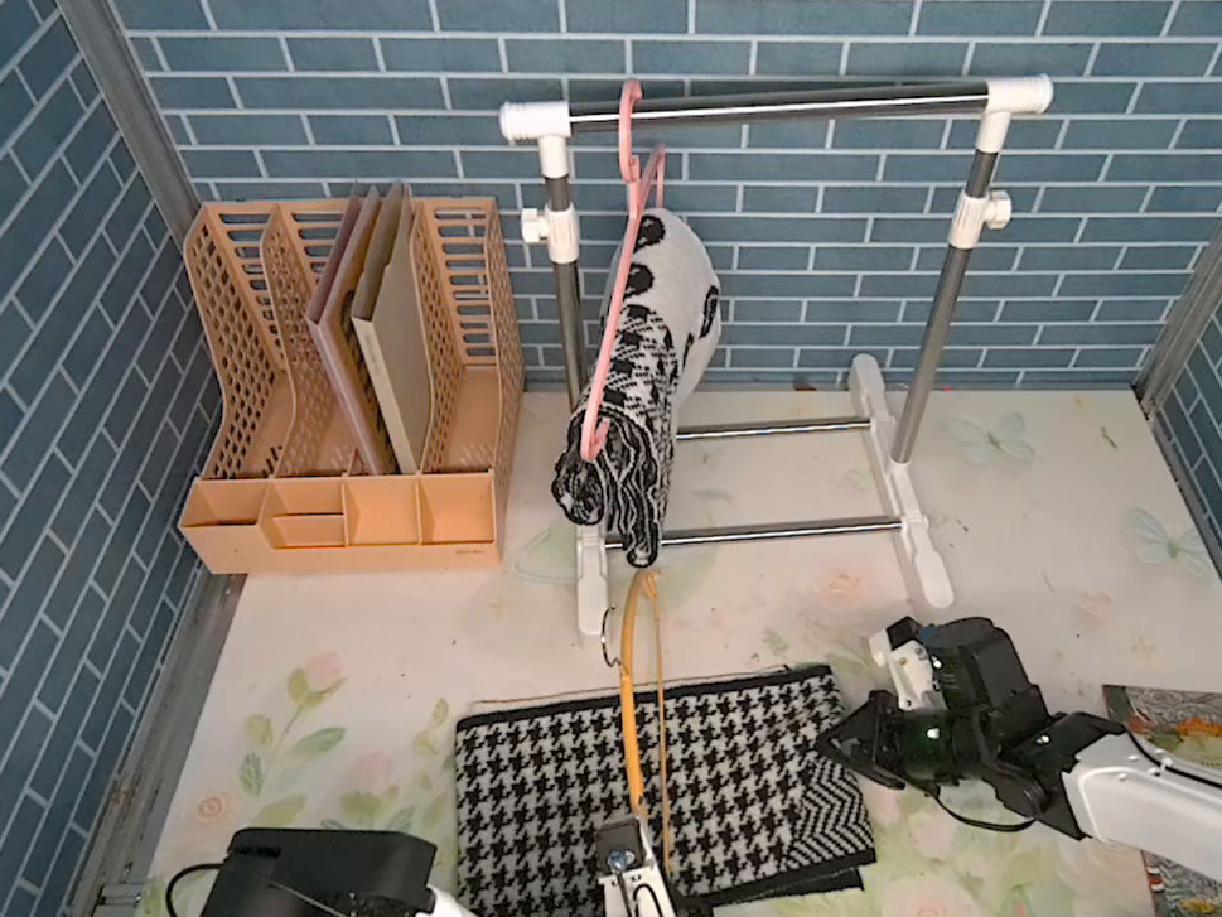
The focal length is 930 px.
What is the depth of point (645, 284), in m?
0.868
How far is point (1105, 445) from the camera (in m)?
1.189
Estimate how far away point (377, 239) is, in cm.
94.6
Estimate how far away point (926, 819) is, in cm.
87.7
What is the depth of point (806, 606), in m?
1.027
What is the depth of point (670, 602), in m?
1.021
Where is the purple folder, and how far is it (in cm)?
(352, 223), 95.9 cm
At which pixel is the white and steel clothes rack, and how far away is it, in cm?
(555, 235), 79.8 cm
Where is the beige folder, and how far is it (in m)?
(394, 343), 0.892 m
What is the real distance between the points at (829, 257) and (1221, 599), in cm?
59.0
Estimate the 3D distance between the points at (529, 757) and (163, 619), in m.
0.461
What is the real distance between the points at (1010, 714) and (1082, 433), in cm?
62.3
